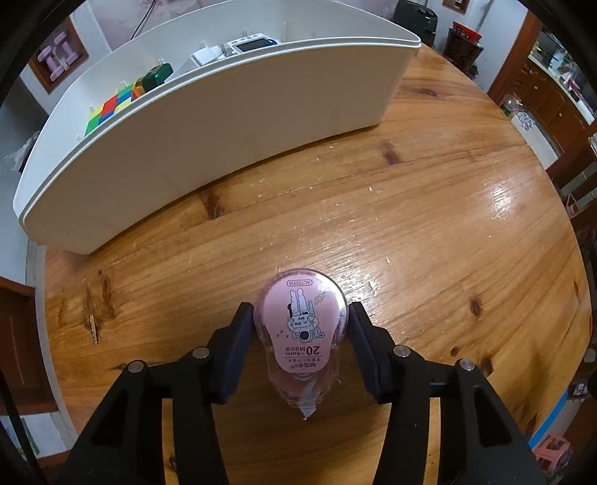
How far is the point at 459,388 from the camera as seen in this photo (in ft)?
0.17

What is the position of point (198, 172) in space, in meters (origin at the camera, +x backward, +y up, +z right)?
(-0.131, 0.050, -0.065)

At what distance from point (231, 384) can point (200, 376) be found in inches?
0.52

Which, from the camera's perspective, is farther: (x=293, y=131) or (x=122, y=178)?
(x=293, y=131)

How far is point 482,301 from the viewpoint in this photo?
4.83 inches

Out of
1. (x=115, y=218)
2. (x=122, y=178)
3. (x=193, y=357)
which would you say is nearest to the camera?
(x=193, y=357)

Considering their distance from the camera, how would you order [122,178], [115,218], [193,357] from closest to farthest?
[193,357] → [122,178] → [115,218]

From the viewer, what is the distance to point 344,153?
0.16m

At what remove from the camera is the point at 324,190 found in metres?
0.15

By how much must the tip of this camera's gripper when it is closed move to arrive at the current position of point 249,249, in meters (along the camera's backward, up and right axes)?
(-0.006, 0.035, -0.030)

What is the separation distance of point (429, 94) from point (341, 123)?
0.519 ft

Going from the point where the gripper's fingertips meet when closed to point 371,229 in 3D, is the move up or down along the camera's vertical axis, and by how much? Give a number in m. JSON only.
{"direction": "up", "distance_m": 0.048}

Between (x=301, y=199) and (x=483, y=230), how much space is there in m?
0.15

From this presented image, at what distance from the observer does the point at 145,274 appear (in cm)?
13.2

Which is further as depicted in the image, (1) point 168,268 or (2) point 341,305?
(1) point 168,268

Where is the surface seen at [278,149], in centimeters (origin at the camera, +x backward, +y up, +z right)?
(-14.6, 6.9, -1.4)

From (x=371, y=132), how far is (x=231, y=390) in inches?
7.72

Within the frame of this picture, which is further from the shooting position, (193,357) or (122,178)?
(122,178)

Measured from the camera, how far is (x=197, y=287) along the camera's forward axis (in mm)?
130

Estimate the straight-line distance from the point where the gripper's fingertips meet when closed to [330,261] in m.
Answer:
0.03

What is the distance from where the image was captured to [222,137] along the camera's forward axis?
0.11 meters

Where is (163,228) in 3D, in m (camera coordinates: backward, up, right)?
(-0.142, 0.015, -0.096)

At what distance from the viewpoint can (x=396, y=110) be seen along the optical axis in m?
0.18

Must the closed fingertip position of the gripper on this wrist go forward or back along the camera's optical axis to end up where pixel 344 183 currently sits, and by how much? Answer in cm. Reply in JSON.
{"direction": "forward", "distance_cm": 1.9}

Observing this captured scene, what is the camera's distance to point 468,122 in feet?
0.59

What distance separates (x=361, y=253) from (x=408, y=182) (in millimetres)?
68

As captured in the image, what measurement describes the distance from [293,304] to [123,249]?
0.453 feet
